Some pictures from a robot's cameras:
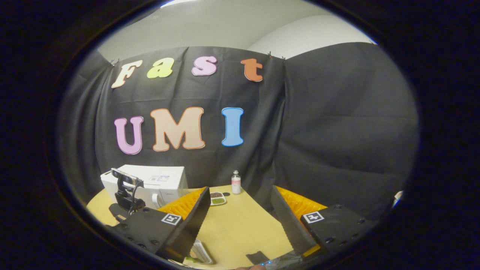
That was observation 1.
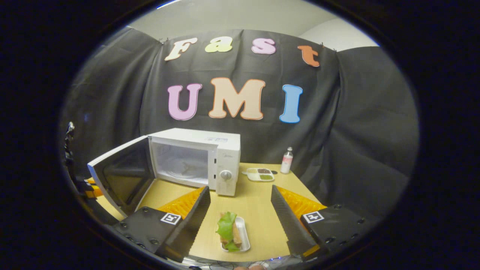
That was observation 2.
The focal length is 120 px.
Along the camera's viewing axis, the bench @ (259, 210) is 405 millimetres out.
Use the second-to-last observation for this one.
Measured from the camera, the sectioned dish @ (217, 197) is 694 millimetres away.
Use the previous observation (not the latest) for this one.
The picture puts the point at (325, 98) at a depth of 620 millimetres.
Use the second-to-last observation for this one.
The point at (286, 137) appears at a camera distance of 928 millimetres.
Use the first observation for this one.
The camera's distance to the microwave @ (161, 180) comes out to 416 millimetres.
